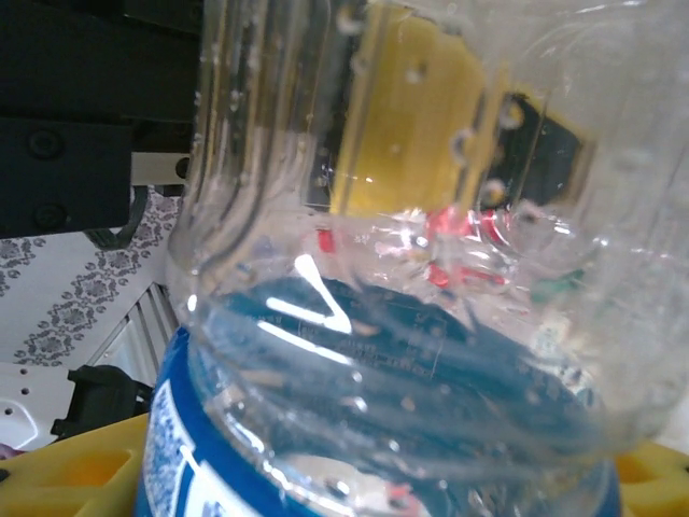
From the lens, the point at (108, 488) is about 60 mm away.
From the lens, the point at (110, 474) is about 72 mm away.
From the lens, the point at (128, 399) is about 426 mm away.
